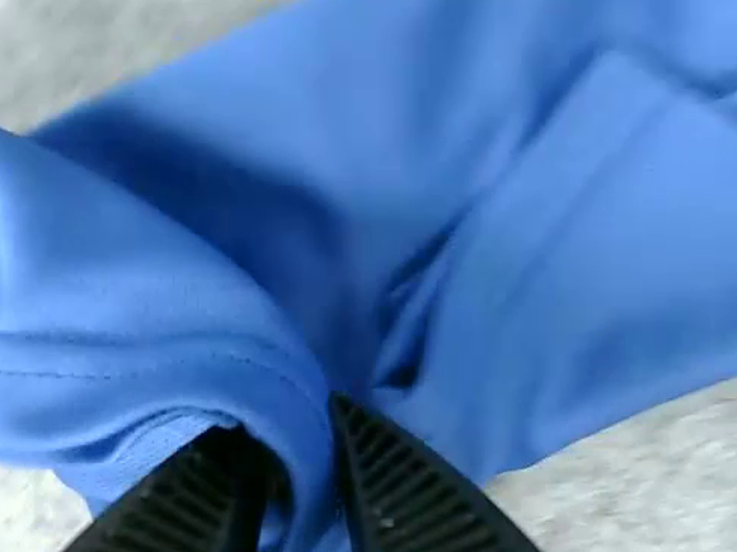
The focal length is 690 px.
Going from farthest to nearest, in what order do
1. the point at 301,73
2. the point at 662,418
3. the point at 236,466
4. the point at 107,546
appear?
the point at 662,418, the point at 301,73, the point at 236,466, the point at 107,546

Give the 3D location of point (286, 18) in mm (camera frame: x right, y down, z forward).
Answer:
(-19, -58, 156)

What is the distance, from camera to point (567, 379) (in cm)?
18.0

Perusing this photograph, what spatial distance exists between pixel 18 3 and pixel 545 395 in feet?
0.541

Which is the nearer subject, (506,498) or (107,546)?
(107,546)

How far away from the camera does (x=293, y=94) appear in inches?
6.30

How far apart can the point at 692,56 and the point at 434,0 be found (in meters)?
0.062

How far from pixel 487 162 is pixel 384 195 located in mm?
26

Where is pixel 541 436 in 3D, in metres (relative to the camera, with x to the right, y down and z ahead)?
(0.046, 0.043, 0.183)

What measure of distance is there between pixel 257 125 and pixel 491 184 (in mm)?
59

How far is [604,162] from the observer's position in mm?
170

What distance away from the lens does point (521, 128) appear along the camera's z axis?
16.9 centimetres

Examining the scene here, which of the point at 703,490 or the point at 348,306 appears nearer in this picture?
the point at 348,306

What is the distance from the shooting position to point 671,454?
0.205m

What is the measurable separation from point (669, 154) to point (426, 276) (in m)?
0.064

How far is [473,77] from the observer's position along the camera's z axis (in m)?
0.164

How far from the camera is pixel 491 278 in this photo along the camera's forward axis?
0.176 m

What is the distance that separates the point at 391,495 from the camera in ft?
0.324

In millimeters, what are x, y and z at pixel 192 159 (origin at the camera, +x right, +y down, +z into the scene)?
(-42, -28, 164)

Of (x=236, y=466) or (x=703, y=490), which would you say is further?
(x=703, y=490)

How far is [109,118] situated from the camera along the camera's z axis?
16.0 centimetres

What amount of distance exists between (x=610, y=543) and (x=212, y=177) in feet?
0.533

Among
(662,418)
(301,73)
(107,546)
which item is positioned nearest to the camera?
(107,546)
